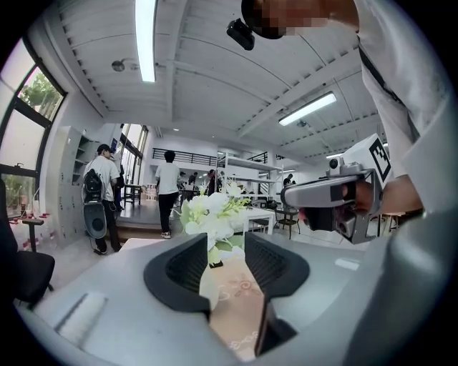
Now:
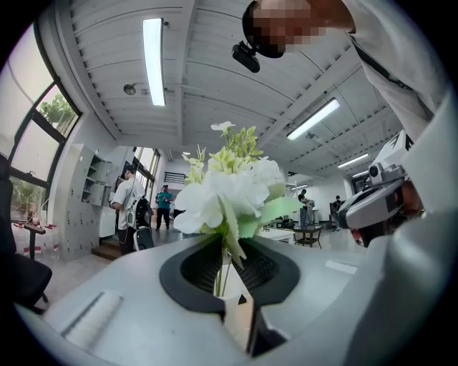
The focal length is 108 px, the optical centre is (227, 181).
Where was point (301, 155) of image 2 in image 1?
[291, 141]
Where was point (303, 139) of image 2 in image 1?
[295, 126]
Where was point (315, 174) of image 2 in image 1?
[303, 160]
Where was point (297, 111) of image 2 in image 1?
[292, 98]
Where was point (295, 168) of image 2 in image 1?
[284, 152]
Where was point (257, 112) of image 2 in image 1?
[252, 94]
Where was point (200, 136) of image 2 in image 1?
[190, 113]
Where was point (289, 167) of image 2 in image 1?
[278, 151]
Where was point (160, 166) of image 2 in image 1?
[148, 142]
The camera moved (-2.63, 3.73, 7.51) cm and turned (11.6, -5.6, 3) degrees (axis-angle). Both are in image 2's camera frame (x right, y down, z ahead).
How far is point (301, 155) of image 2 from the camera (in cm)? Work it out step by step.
Match in image 1: (291, 141)
Lens distortion: too large to triangulate
Estimated depth ≈ 327.3 cm
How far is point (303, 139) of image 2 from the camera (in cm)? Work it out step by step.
Match in image 1: (295, 126)
Lens distortion: too large to triangulate
Estimated depth ≈ 248.7 cm
